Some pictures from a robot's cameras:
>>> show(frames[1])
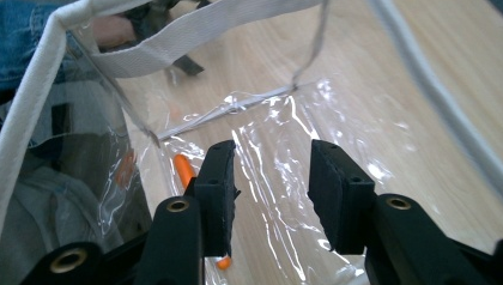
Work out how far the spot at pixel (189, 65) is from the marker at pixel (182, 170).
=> 15.4 centimetres
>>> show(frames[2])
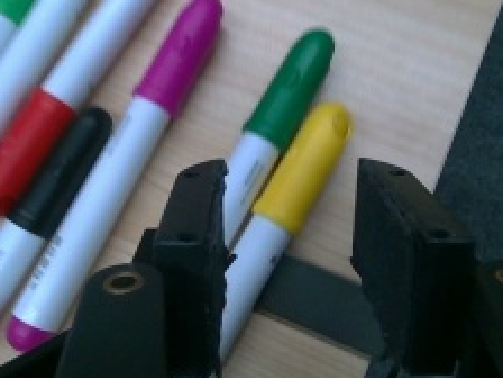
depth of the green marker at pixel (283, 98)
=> 16.9 centimetres
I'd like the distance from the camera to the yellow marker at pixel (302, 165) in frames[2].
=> 16.5 centimetres
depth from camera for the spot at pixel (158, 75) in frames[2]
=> 16.8 centimetres
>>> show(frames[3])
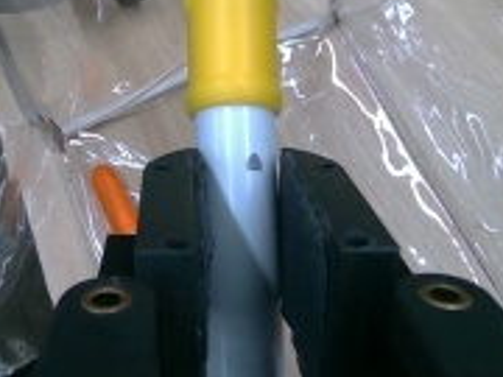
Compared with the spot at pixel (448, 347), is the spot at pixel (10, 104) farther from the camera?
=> yes
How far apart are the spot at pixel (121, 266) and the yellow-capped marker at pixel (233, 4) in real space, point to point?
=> 6.2 centimetres
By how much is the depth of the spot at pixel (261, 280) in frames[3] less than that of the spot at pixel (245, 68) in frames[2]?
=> 7.7 centimetres
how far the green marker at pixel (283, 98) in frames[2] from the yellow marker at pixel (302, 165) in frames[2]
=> 2.5 centimetres
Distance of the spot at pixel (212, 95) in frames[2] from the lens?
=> 18.1 centimetres
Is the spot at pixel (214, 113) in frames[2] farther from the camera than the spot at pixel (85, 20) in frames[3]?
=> no
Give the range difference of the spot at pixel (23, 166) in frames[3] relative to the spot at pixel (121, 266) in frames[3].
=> 26.2 centimetres
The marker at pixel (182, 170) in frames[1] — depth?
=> 30.0 centimetres
